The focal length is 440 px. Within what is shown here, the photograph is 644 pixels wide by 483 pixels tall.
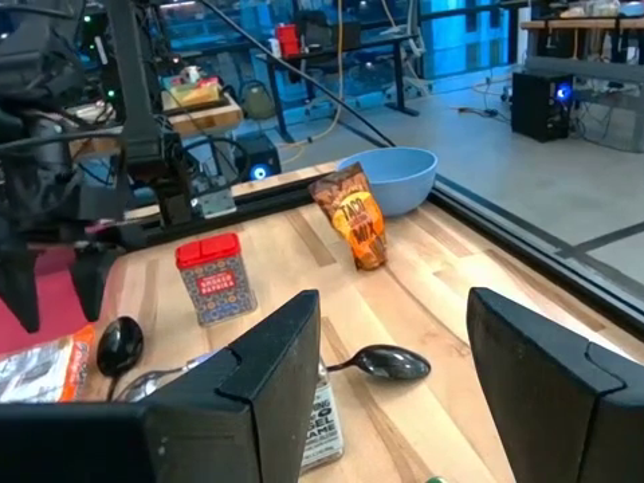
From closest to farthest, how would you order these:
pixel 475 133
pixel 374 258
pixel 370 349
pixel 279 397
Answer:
pixel 279 397 → pixel 370 349 → pixel 374 258 → pixel 475 133

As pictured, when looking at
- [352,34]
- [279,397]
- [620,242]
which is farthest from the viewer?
[352,34]

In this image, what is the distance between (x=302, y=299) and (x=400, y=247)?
47.4cm

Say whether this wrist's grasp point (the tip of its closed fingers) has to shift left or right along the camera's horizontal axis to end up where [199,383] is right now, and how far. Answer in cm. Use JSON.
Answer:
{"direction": "left", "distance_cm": 3.8}

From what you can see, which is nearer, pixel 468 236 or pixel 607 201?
pixel 468 236

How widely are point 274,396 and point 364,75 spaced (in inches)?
199.83

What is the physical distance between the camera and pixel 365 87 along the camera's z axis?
483.2 centimetres

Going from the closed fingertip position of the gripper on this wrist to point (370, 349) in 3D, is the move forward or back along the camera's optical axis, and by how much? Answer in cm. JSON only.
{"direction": "forward", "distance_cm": 27.0}

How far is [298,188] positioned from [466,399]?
0.51 meters

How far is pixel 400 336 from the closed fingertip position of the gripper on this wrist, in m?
0.32

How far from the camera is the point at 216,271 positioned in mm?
463

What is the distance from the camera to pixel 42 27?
1.495ft

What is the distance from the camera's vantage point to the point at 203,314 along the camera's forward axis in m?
0.48

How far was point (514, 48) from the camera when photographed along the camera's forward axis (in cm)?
483.0

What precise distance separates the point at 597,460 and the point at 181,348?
448 mm

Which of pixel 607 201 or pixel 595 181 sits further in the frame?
pixel 595 181

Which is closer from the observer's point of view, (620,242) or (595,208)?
(620,242)

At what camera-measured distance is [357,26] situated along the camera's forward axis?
4282 millimetres

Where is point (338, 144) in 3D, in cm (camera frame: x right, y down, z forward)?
(15.4, -85.5, 383.6)

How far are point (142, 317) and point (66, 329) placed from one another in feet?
0.26

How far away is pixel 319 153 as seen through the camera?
12.041 ft

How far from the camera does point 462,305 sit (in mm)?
440

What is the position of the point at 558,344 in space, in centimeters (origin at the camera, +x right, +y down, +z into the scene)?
(4.2, 1.8, 7.4)

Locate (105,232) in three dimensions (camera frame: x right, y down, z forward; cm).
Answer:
(-23.3, -1.0, 49.2)

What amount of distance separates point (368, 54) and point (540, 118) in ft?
7.05

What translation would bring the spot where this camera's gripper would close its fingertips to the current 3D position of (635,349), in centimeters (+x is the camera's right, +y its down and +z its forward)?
(24.5, 7.4, 23.8)

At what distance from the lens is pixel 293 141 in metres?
4.09
